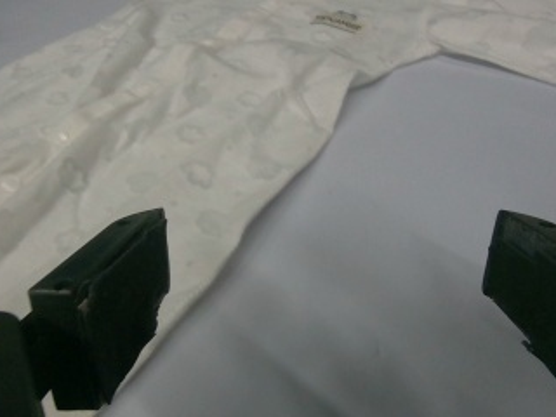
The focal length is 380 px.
- point x=278, y=145 distance from lens (centimeters): 19.7
- depth at point x=485, y=21 (centimeters): 24.5
- point x=285, y=261 observed depth (centimeters): 15.4
- point x=443, y=134 distance from point x=244, y=292 (centimeters): 12.4
